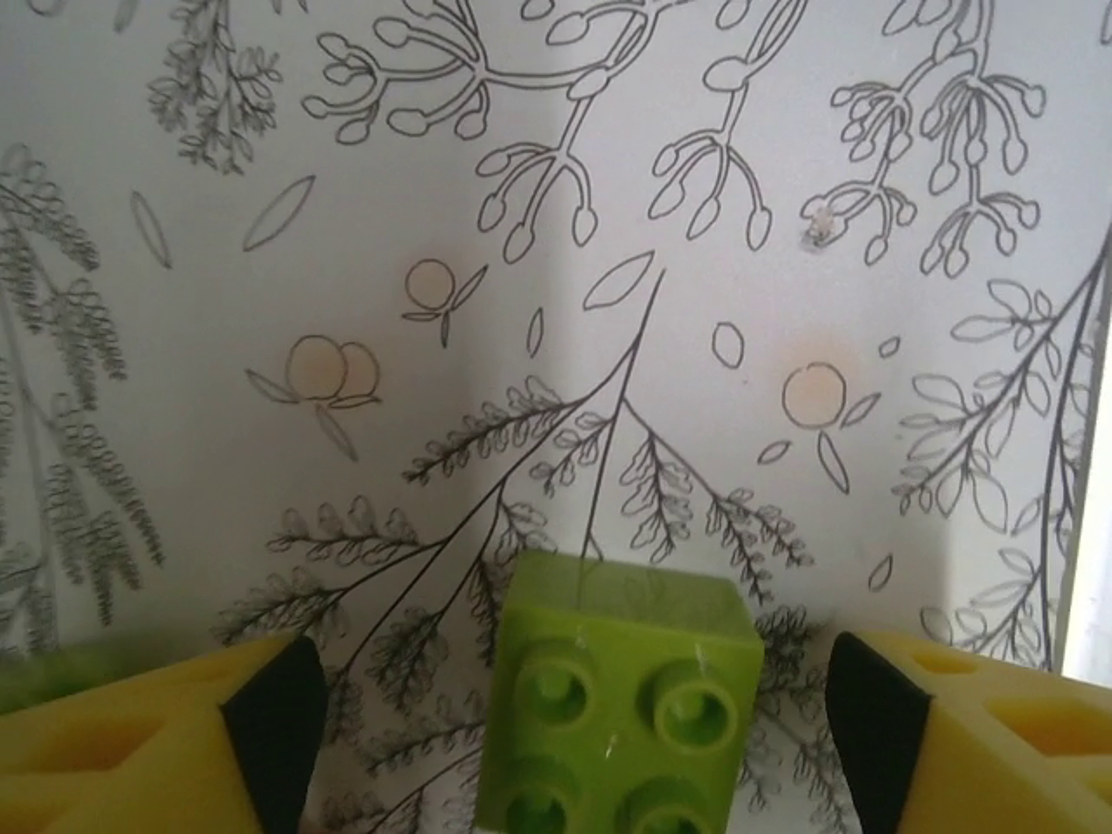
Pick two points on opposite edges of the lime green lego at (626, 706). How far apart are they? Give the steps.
Real span ≈ 3.1 cm
Edges: (492, 688), (750, 724)
Apparent span = √((750 − 492)² + (724 − 688)²) = 260 px
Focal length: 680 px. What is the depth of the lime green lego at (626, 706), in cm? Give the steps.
Depth = focal length × real span ÷ apparent span = 680 × 3.1 ÷ 260 = 8.1 cm
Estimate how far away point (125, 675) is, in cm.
10.5
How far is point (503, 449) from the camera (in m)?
0.096
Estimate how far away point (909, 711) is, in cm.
7.0
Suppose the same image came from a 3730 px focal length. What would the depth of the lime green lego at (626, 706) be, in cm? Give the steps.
Depth = focal length × real span ÷ apparent span = 3730 × 3.1 ÷ 260 = 44.5 cm
